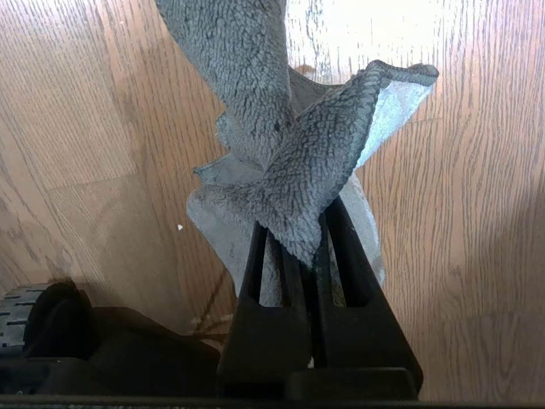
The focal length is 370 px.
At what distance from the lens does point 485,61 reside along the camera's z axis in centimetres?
40.9

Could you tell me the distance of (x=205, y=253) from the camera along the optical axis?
1.674 feet

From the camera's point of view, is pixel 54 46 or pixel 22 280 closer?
pixel 54 46

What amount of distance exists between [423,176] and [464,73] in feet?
0.409

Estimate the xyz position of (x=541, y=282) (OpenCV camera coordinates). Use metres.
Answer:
(0.392, 0.113, 0.538)

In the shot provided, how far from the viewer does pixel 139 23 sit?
39.9cm

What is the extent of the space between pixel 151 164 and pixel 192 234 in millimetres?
108

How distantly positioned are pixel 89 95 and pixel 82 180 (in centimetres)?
11.1

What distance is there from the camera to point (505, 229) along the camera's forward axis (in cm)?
50.1

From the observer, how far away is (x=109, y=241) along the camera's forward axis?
50.8 cm

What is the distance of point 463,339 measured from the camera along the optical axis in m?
0.591

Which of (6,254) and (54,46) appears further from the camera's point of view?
(6,254)

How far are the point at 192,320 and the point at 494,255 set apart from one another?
44.7 cm

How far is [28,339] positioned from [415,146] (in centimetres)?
51.7

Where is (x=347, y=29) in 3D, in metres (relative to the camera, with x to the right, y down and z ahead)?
(0.079, -0.186, 0.395)

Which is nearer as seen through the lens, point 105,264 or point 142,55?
point 142,55

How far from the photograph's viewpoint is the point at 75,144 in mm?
455

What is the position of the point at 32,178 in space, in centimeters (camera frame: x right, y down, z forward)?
(-31.3, -3.4, 47.4)

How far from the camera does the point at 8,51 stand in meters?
0.413

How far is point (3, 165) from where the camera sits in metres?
0.469

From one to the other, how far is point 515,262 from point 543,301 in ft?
0.311
